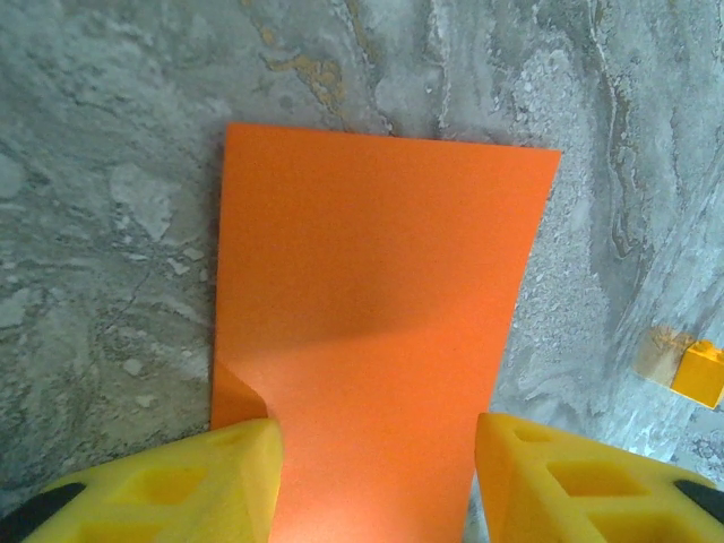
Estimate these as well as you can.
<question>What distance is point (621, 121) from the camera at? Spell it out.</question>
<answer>Fifteen centimetres.</answer>
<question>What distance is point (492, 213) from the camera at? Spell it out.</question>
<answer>Eleven centimetres.</answer>
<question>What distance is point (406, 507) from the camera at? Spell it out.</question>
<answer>Fourteen centimetres.</answer>
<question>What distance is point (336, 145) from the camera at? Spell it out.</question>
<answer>Eight centimetres.</answer>
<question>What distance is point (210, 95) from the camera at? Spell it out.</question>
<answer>Six centimetres.</answer>
